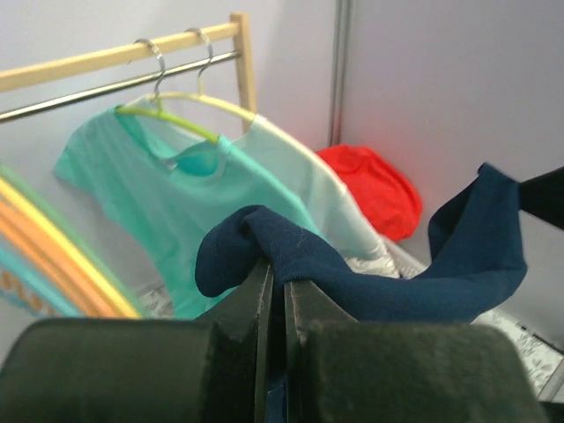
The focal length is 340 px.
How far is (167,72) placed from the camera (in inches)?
15.70

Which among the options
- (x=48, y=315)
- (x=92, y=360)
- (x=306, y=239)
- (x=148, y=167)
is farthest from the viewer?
(x=148, y=167)

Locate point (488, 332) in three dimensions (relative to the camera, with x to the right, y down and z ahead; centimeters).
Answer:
(2.1, 1.2, 3.5)

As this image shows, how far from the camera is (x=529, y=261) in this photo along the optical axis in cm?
74.7

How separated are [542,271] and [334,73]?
690 millimetres

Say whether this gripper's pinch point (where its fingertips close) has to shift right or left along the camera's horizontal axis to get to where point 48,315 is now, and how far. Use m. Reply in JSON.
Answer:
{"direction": "left", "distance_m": 0.201}

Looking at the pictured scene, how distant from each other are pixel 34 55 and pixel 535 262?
1.019m

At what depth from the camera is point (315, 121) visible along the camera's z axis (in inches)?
38.62

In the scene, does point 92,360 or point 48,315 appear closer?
point 92,360

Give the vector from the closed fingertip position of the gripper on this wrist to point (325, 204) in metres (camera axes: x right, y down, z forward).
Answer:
(0.060, -0.035, 0.320)

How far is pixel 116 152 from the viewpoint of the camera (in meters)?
0.506

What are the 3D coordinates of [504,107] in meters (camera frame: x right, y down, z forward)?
(0.428, -0.211, 0.659)

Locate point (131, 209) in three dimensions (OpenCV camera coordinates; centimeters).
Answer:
(-27.1, -1.3, 60.5)

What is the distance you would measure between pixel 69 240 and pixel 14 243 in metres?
0.039

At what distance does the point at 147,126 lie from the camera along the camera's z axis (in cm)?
43.9

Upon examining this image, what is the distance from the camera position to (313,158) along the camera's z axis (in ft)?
1.439

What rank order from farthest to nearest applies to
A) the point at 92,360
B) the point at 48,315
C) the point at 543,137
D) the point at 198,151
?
the point at 543,137 > the point at 198,151 > the point at 48,315 > the point at 92,360

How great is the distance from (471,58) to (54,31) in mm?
740

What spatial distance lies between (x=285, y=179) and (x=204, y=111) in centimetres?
37.8

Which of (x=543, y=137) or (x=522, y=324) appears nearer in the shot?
(x=543, y=137)

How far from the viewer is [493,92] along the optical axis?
2.176 ft

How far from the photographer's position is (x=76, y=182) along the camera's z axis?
615mm

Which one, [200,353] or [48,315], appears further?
[48,315]

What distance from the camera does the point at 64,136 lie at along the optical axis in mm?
586

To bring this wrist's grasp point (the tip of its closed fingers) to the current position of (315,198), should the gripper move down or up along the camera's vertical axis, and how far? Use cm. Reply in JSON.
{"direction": "up", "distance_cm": 4.3}

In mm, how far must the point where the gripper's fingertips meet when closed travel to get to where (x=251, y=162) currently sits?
259

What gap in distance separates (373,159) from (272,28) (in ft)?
1.387
